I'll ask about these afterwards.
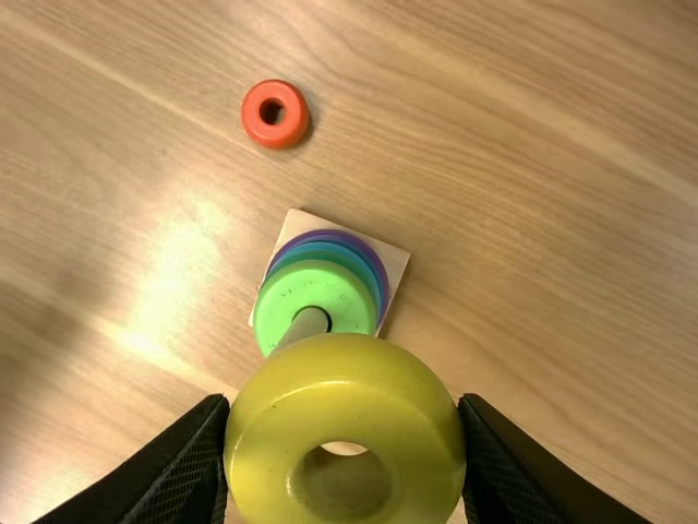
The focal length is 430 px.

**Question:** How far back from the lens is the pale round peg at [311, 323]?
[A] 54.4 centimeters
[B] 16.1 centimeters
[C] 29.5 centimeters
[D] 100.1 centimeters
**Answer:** [B]

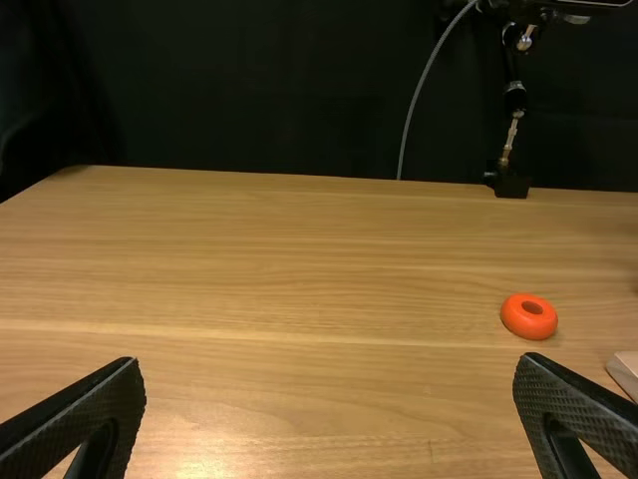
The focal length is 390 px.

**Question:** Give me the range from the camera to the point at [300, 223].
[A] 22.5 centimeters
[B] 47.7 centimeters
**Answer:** [B]

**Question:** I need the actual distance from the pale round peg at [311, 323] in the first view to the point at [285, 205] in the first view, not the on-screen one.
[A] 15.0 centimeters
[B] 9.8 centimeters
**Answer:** [A]

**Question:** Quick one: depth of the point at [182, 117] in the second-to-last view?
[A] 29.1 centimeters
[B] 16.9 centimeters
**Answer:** [A]

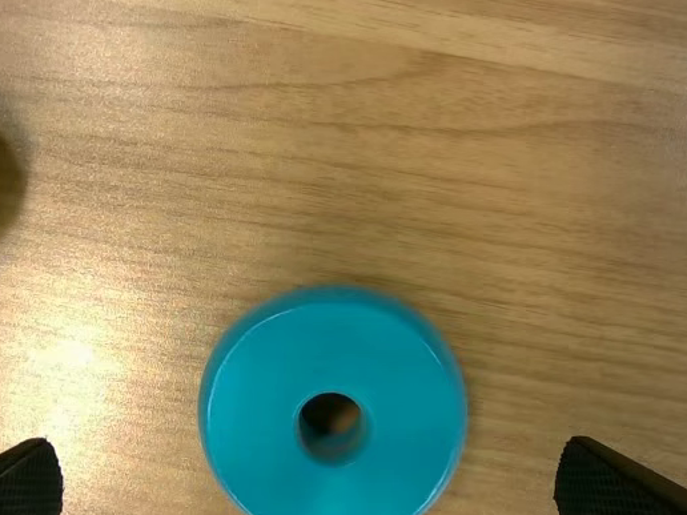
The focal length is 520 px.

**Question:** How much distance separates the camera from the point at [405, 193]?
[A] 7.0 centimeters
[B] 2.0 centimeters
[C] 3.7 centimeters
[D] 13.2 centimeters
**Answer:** [D]

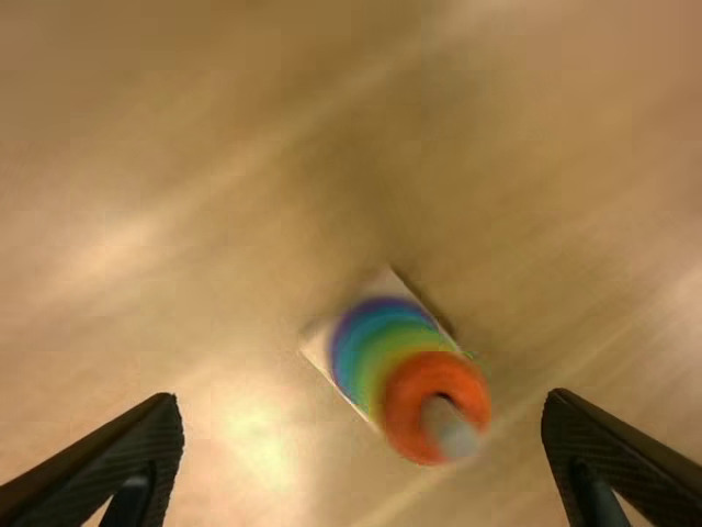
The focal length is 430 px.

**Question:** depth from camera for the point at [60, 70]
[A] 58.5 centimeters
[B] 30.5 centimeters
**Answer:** [B]

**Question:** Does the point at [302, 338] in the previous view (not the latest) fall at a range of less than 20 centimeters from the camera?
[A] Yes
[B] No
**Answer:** [A]

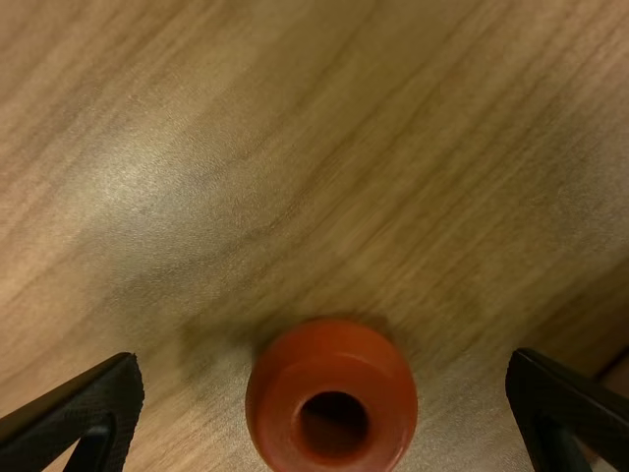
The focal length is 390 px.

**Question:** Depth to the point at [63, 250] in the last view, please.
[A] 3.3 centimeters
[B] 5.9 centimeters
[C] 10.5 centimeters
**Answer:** [C]

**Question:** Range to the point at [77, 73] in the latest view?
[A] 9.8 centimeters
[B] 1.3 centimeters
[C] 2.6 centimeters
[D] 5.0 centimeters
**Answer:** [A]

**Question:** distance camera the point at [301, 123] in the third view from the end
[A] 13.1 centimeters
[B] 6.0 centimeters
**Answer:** [A]

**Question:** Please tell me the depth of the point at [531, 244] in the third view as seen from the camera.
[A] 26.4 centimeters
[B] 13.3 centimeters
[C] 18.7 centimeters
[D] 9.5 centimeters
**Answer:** [B]

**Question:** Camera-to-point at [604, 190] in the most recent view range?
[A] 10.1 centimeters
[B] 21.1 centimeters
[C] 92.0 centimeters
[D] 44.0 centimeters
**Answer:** [A]

